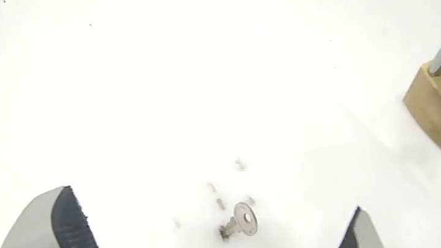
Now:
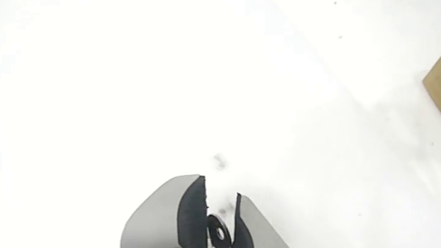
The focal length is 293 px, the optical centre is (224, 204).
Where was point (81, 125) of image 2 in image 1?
[122, 137]
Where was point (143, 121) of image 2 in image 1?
[173, 134]
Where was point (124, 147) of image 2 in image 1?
[157, 154]
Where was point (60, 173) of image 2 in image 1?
[102, 176]
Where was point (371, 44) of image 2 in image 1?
[361, 71]
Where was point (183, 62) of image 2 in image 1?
[208, 87]
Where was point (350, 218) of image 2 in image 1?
[344, 210]
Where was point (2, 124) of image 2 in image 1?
[54, 136]
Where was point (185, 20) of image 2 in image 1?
[210, 54]
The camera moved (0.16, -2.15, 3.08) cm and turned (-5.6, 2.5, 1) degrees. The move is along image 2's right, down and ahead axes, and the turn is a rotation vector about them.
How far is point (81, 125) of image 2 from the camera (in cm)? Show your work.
Match in image 1: (122, 137)
Lens distortion: small
Without the rotation = (122, 137) rotated by (5.6, -2.5, -1) degrees = (103, 107)
Shift in x = 103 - 81 = 22 px
Pixels from centre = 103 - 224 = -121 px
Depth = (focal length · move right - pixels from centre · move ahead) / shift = (293 · 0.16 - (-121) · 3.08) / 22 = (46.88 - (-372.68)) / 22 = 419.56 / 22 = 19.1 cm
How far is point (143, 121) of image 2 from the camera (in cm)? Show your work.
Match in image 1: (173, 134)
Lens distortion: small
Without the rotation = (173, 134) rotated by (5.6, -2.5, -1) degrees = (157, 103)
Shift in y = 103 - 121 = -18 px
Pixels from centre = 103 - 204 = -101 px
Depth = (focal length · move down - pixels from centre · move ahead) / shift = (293 · (-2.15) - (-101) · 3.08) / (-18) = (-629.95 - (-311.08)) / (-18) = -318.87 / (-18) = 17.7 cm
